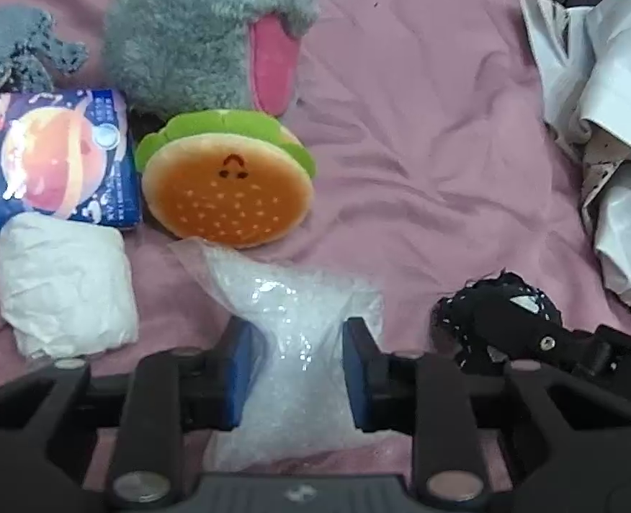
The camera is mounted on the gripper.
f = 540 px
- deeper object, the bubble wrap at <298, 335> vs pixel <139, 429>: The bubble wrap at <298, 335>.
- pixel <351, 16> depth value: 12.0 in.
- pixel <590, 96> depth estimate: 13.0 in.
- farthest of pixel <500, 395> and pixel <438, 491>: Pixel <500, 395>.
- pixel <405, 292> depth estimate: 9.1 in.
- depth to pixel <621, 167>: 13.6 in.
